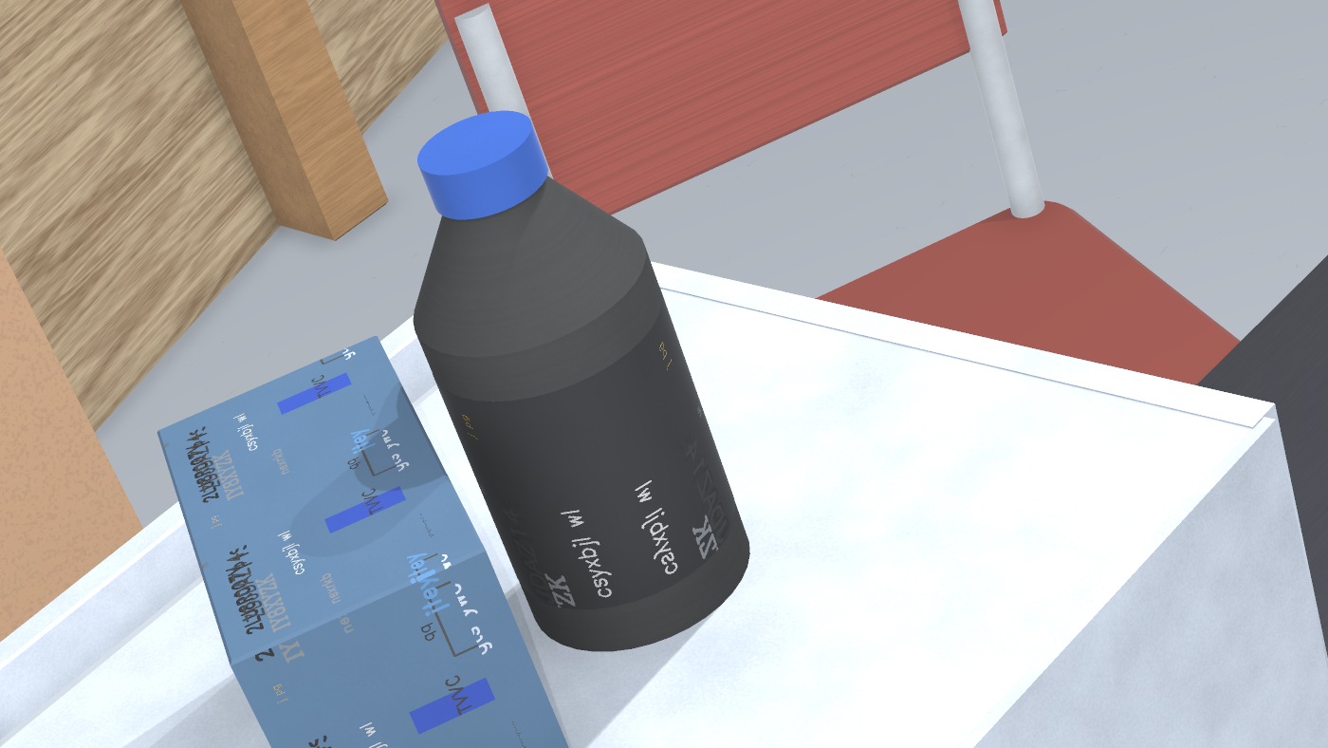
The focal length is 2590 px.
Input: The box at x=351, y=569: less than 340mm from camera? Return a boolean.
Output: False
Input: At what distance from the camera does the bottle at x=571, y=397 appear? Tell me briefly.
Output: The bottle at x=571, y=397 sits 646mm from the camera.
Input: What depth does the camera see the surface at x=317, y=686 at? Tell me briefly.
Output: Measured from the camera, the surface at x=317, y=686 is 607mm away.
Input: Using depth, how far is the surface at x=269, y=365 from the box at x=351, y=569? Tell me briefly.
Output: Measured in 3D, the distance from the surface at x=269, y=365 to the box at x=351, y=569 is 2705mm.
Input: Compute the norm of the vector from the surface at x=1270, y=58 to the bottle at x=571, y=397. Tell me briefly.
Output: The vector from the surface at x=1270, y=58 to the bottle at x=571, y=397 has a length of 2673mm.
